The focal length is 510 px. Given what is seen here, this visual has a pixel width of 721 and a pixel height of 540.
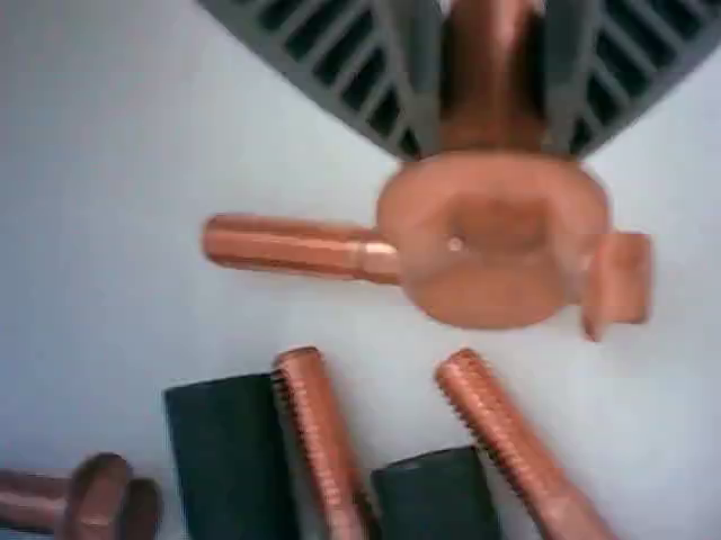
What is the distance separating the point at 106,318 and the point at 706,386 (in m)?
0.250

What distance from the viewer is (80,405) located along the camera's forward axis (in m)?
0.192

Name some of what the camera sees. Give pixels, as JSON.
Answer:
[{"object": "copper bolt", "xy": [497, 237]}]

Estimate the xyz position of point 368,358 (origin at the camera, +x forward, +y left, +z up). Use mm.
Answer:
(205, -4, -36)

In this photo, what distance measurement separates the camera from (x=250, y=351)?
0.655 feet

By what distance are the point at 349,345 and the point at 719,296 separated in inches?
6.41

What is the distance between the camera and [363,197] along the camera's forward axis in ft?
0.677

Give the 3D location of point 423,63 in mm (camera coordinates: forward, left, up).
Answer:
(79, -10, 32)

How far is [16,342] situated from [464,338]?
0.172 metres

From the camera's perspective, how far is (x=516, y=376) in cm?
21.1

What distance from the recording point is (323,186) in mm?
204

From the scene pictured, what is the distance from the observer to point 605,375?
21.6 centimetres

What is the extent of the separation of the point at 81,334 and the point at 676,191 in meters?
0.250

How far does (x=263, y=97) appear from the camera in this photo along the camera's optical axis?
0.664 feet

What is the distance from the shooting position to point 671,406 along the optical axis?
219 millimetres
